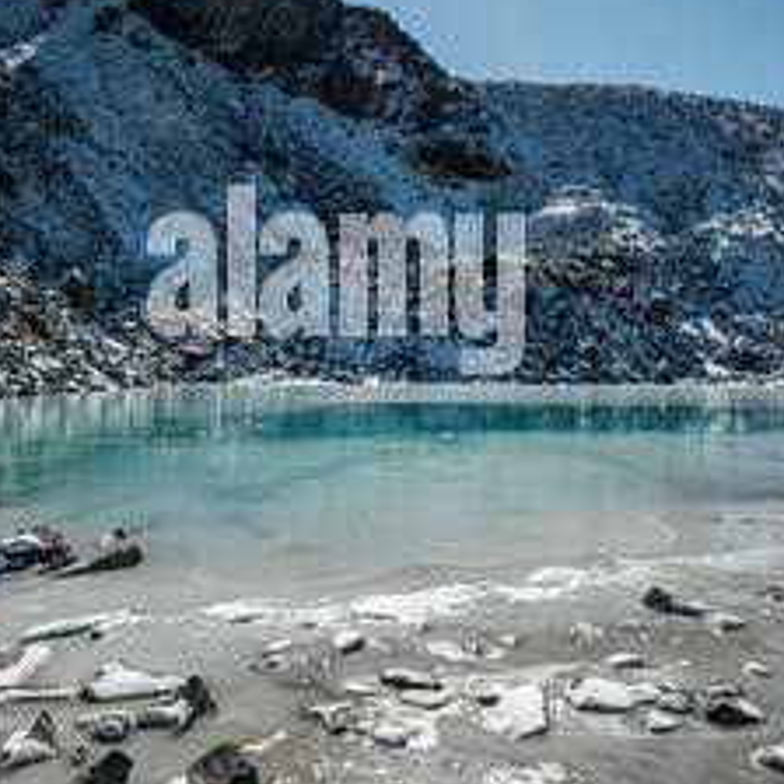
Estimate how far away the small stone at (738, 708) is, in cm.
376.5
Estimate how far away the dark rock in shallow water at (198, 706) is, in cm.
377.5
